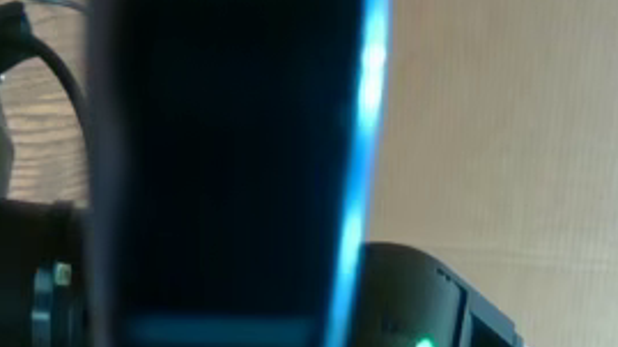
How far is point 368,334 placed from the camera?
245mm

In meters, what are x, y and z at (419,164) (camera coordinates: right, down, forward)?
(0.128, -0.009, 0.952)

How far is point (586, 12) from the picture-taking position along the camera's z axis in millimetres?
887

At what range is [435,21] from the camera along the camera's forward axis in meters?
0.92

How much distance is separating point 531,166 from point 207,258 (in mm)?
922

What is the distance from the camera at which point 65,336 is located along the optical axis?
0.792 ft

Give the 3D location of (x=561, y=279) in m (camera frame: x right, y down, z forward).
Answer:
(0.290, 0.127, 0.935)

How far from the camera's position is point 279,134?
3.7 centimetres

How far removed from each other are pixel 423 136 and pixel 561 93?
0.15 meters

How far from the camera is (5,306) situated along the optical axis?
23.7cm

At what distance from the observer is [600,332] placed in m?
0.93

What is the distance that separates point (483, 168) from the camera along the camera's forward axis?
0.94 meters

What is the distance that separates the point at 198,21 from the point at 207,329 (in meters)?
0.02

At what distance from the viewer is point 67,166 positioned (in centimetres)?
50.2

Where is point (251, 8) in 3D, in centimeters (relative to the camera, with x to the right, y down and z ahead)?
(-0.3, -0.8, 3.6)
